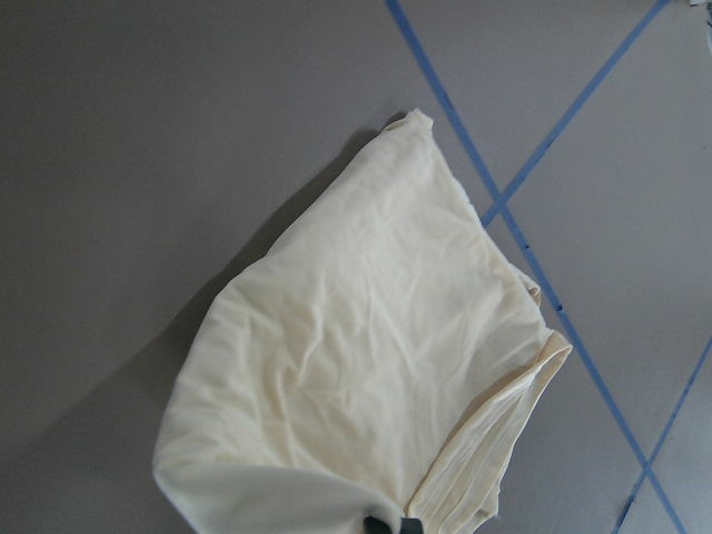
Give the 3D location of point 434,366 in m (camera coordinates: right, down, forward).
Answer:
(0.058, 0.072, 0.387)

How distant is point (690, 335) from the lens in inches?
25.53

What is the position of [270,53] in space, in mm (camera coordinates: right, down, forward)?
(-53, -134, 321)

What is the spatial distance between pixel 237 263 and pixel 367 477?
0.164m

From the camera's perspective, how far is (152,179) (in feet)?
0.933

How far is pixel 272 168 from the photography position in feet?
1.057

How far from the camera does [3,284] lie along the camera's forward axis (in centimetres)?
24.7

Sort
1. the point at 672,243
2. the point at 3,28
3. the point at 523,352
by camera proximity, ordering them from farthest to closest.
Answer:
the point at 672,243
the point at 523,352
the point at 3,28

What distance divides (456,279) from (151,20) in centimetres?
26.4

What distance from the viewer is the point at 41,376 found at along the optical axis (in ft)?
0.839

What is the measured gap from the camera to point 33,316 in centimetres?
25.4

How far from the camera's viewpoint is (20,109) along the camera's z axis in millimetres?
249

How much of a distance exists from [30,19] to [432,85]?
0.856 ft

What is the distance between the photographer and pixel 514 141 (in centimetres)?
44.8

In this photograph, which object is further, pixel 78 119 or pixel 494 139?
pixel 494 139

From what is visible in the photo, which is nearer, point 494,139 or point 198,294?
point 198,294

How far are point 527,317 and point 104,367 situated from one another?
32.2cm

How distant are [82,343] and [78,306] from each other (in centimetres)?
1.9

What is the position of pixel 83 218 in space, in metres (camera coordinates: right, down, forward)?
(-0.140, -0.026, 0.265)

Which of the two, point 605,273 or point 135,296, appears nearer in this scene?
point 135,296

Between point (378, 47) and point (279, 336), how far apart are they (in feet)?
0.713

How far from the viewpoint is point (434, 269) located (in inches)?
15.14

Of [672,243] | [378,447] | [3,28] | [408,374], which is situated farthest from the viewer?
[672,243]
